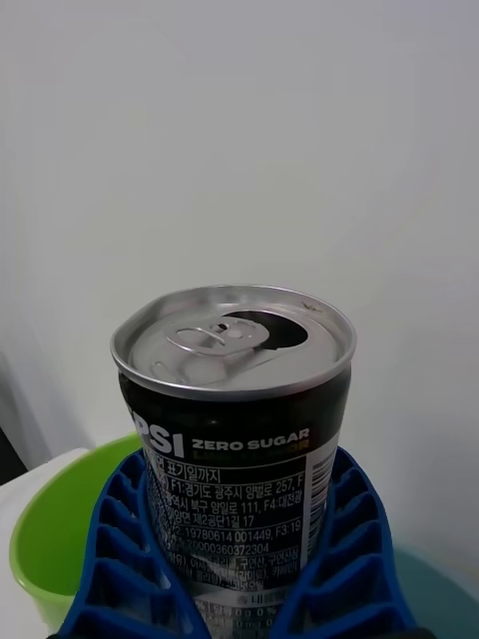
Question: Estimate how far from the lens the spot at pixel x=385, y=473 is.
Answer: 221 millimeters

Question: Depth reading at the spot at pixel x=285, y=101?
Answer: 195 millimeters

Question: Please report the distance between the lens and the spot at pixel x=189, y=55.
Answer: 232 millimeters

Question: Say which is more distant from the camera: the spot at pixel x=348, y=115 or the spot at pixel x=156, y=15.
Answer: The spot at pixel x=156, y=15

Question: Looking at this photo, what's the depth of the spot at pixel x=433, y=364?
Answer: 181 millimeters

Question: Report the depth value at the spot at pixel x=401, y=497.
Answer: 218 millimeters

